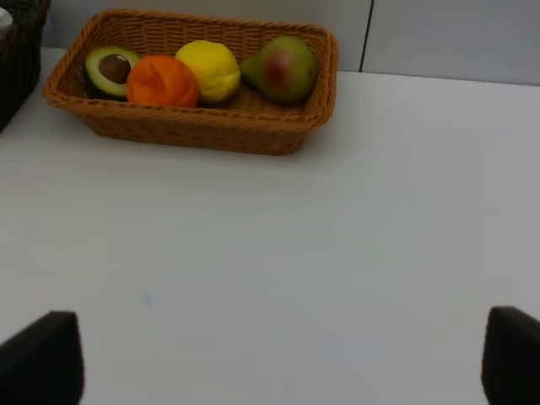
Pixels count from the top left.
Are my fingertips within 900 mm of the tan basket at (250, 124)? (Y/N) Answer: Y
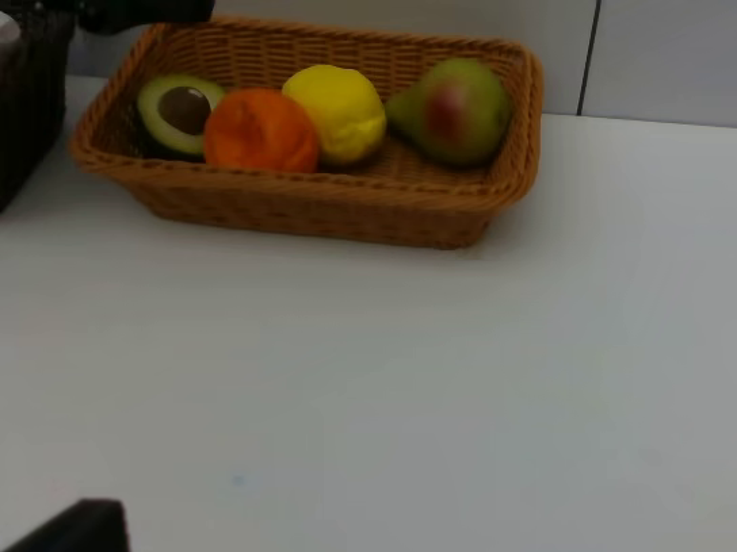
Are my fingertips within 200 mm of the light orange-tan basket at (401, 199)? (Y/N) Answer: N
